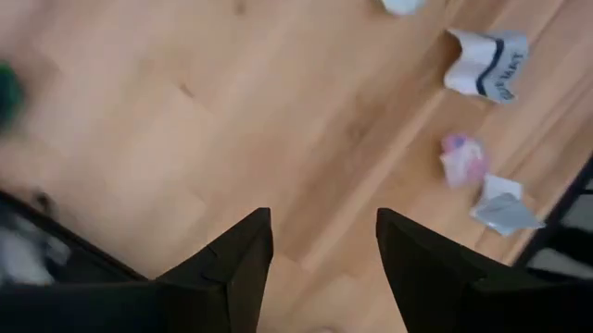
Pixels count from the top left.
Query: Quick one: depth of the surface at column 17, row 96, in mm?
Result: 267
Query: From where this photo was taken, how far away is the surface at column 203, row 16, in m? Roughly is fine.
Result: 0.28
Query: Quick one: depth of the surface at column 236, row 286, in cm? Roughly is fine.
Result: 7
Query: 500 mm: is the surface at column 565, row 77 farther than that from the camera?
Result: no
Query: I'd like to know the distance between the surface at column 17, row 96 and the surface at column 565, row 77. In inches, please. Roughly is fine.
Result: 22
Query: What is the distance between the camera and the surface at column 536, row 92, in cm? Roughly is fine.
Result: 34
